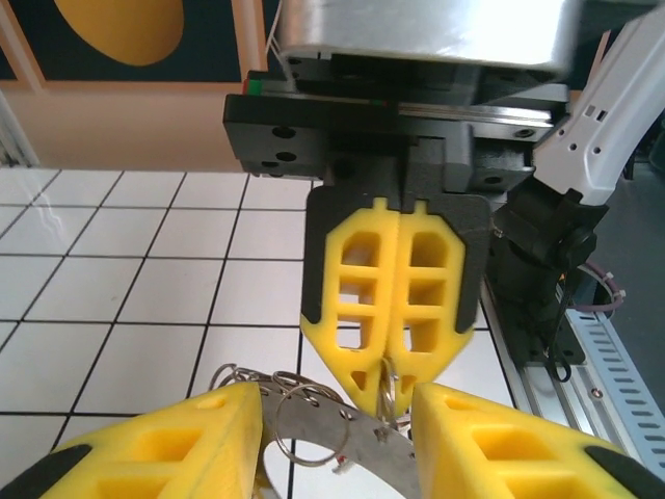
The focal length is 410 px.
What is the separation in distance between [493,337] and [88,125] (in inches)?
27.48

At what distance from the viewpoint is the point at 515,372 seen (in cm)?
39.9

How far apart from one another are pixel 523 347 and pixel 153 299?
1.300ft

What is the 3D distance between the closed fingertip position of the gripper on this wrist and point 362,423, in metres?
0.026

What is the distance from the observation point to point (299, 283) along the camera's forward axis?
47.9 centimetres

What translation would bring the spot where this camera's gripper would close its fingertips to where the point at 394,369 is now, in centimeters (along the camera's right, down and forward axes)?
(1.7, 0.0, 2.6)

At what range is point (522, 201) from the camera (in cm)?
38.0

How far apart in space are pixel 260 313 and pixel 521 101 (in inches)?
14.51

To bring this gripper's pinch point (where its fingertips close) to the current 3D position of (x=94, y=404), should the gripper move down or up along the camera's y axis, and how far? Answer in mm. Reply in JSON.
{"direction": "down", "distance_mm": 104}

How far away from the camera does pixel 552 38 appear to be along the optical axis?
0.057 m

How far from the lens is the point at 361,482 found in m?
0.325

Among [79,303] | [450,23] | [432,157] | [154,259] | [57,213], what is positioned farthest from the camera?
[57,213]

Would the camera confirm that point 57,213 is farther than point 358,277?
Yes

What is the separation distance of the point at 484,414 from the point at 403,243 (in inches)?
2.08

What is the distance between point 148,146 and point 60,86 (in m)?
0.150

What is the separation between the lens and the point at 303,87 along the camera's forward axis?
0.376ft

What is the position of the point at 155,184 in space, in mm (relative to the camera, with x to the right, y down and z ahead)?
(-266, -102, 622)

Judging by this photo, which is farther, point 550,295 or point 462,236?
point 550,295

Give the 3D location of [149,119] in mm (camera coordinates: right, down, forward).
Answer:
(-299, -219, 674)

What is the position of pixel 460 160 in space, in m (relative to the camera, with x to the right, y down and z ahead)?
(0.036, -0.025, 0.114)

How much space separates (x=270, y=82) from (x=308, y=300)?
6.4 centimetres

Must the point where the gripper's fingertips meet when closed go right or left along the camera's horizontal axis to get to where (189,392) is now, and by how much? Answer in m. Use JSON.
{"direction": "left", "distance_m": 0.132}

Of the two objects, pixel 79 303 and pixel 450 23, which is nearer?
pixel 450 23

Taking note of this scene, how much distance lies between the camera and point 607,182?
34.2 cm

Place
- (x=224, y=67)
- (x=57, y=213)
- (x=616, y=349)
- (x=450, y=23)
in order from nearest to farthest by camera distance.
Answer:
1. (x=450, y=23)
2. (x=616, y=349)
3. (x=57, y=213)
4. (x=224, y=67)

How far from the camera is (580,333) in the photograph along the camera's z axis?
433 millimetres

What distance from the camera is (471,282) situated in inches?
4.65
